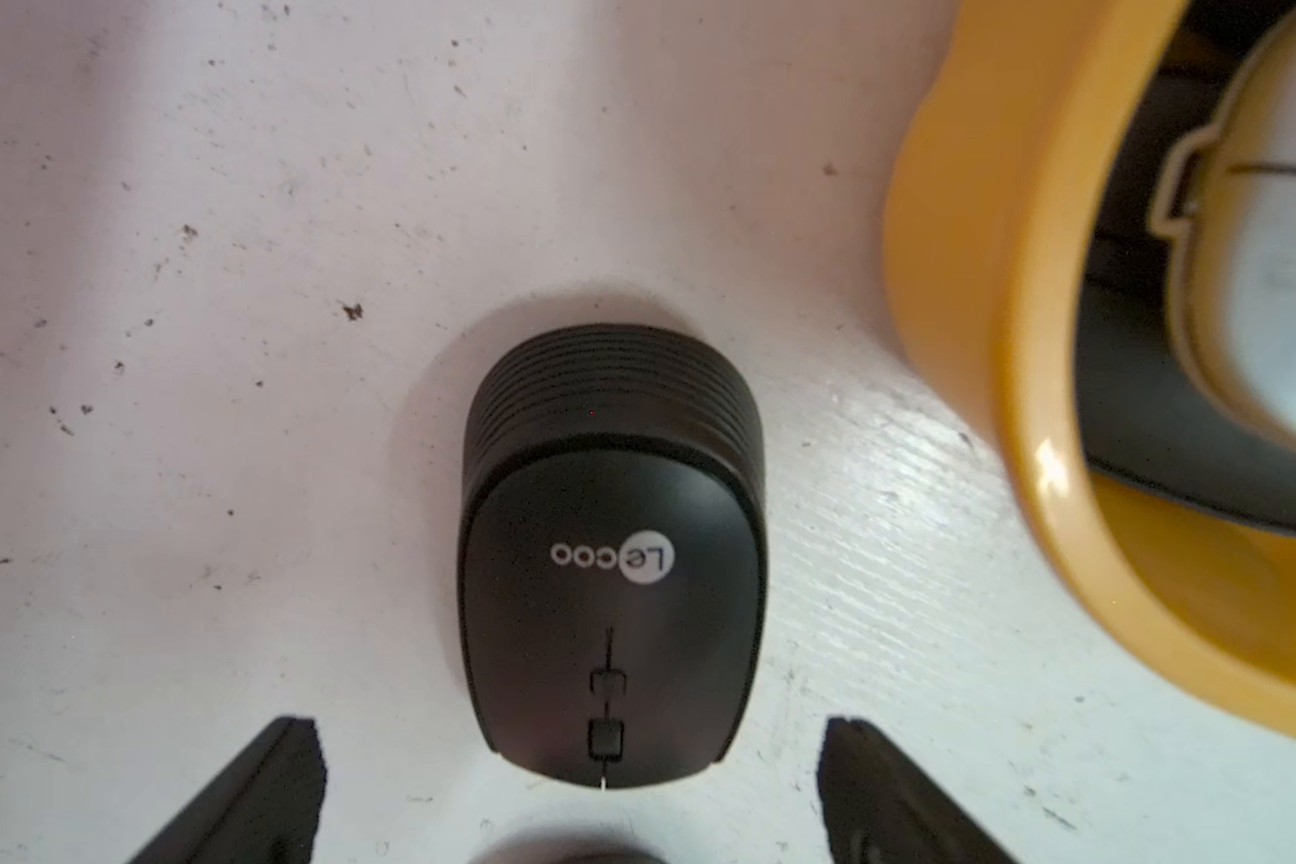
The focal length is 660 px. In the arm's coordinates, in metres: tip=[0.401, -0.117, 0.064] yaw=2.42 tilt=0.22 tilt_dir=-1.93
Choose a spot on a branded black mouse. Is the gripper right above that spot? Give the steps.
Branded black mouse: at (615, 562)
Going straight down, the gripper lands at: (576, 645)
Gap right in the picture ≈ 0.007 m
Gap up in the picture ≈ 0.018 m
Picture right, in the arm's axes = (cos(yaw), sin(yaw)) = (cos(2.42), sin(2.42)) = (-0.751, 0.661)
Picture up, in the arm's axes = (-sin(yaw), cos(yaw)) = (-0.661, -0.751)
Move = gap right · picture right + gap up · picture up = 0.007 · (-0.751, 0.661) + 0.018 · (-0.661, -0.751) = (-0.017, -0.009) m
Target = tip + move = (0.401, -0.117) + (-0.017, -0.009) = (0.384, -0.126) m
Distance to move = √((-0.017)² + (-0.009)²) = 0.019 m
Lined up (within 0.02 m)? 0.019 < 0.02, so yes
